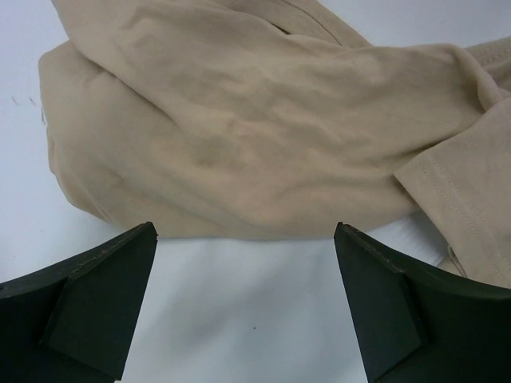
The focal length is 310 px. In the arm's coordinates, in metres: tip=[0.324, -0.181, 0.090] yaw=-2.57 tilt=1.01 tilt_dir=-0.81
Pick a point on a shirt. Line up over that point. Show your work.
Shirt: pixel (239, 136)
Spot straight below the gripper: (270, 229)
Gap right in the image ≈ -0.017 m
Gap up in the image ≈ 0.059 m
Image right, in the arm's axes = (cos(yaw), sin(yaw)) = (cos(-2.57), sin(-2.57)) = (-0.841, -0.541)
Image up, in the arm's axes = (-sin(yaw), cos(yaw)) = (0.541, -0.841)
Move = gap right × image right + gap up × image up = -0.017 × (-0.841, -0.541) + 0.059 × (0.541, -0.841) = (0.046, -0.040) m
Target = tip + move = (0.324, -0.181) + (0.046, -0.040) = (0.370, -0.221) m
Length of the move = √(0.046² + (-0.040)²) = 0.061 m
Lined up before moving (within 0.02 m)? 0.061 ≥ 0.02, so no
